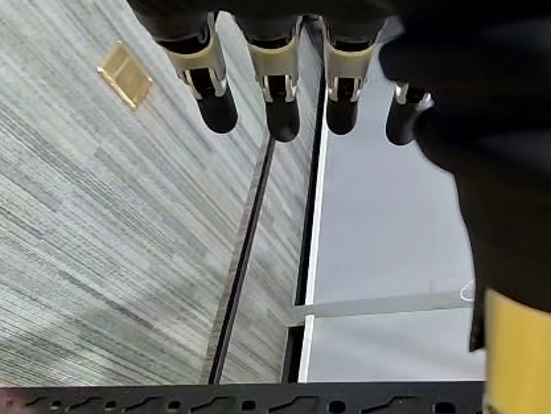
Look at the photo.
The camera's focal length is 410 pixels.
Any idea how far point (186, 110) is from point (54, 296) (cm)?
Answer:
approx. 53.6 centimeters
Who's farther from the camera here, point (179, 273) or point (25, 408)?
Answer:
point (179, 273)
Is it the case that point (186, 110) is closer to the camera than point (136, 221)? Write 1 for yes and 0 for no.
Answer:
0
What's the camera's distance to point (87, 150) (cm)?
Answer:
approx. 79.5 centimeters
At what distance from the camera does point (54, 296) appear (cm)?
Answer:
approx. 68.9 centimeters
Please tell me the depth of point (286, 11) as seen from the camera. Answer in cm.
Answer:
approx. 8.1 centimeters
